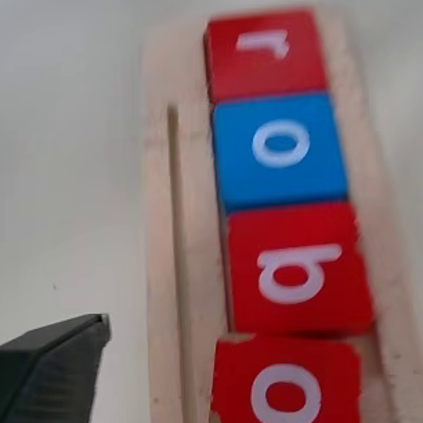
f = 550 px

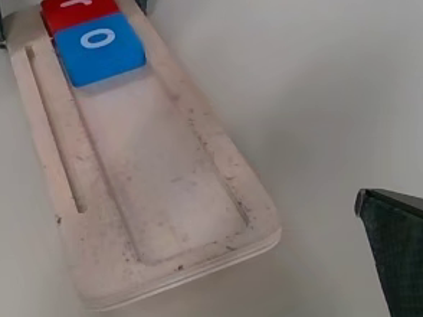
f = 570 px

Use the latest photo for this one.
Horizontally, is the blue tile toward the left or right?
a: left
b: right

a: left

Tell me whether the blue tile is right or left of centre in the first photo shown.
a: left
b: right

b: right

